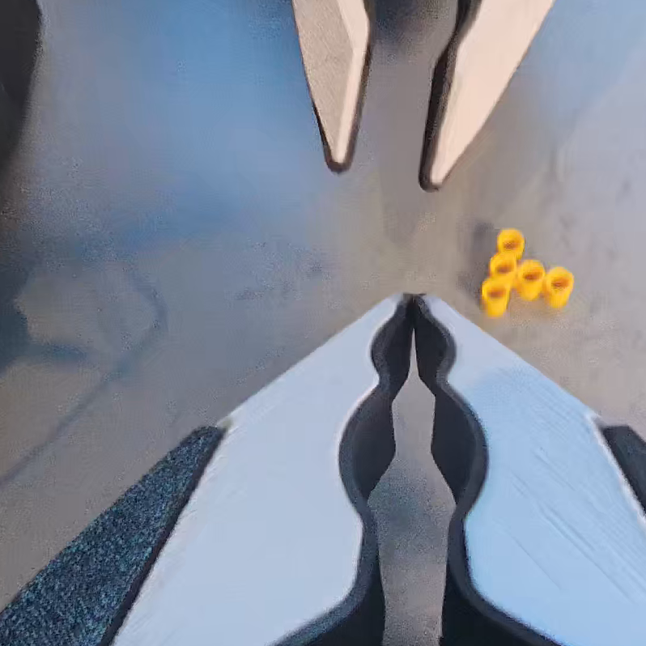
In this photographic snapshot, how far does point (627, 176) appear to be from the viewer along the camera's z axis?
0.191m

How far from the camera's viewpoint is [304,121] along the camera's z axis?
0.724ft

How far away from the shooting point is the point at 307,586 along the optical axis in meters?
0.071

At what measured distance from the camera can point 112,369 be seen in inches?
7.66

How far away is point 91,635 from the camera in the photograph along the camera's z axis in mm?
69

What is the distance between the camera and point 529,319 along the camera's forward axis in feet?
0.584

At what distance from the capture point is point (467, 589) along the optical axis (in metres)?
0.068
